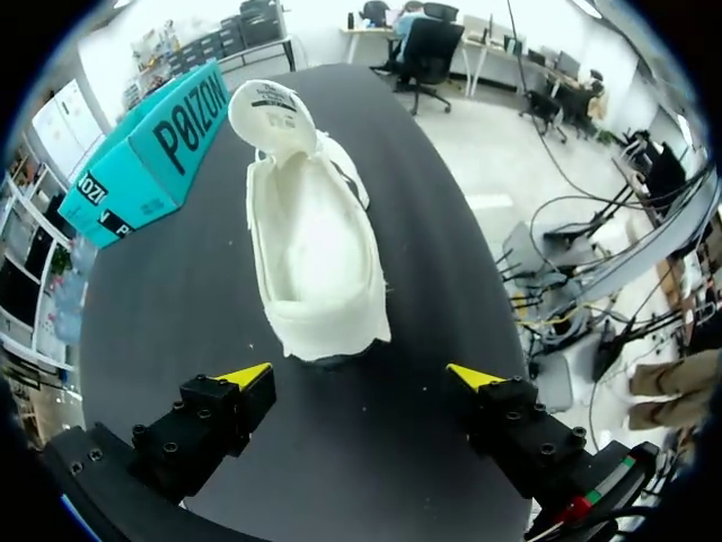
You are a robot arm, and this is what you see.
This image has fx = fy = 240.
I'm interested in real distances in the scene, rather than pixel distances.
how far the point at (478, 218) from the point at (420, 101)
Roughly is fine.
The actual distance between the point at (478, 218) and the point at (420, 101) is close to 153 cm.

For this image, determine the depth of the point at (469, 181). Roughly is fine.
The z-distance from the camera to the point at (469, 181) is 134 cm.

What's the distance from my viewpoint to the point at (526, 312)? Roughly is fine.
The point at (526, 312) appears at a camera distance of 81 cm.

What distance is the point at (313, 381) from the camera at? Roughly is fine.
The point at (313, 381) appears at a camera distance of 19 cm.

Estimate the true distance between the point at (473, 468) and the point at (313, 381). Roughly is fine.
The 3D distance between the point at (473, 468) and the point at (313, 381) comes to 17 cm.

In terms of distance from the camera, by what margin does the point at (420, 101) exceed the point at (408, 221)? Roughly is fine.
Taking the point at (408, 221) as the reference, the point at (420, 101) is farther away by 157 cm.

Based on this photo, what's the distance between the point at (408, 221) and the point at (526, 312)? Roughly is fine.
Measured point to point, the point at (408, 221) and the point at (526, 312) are 87 cm apart.

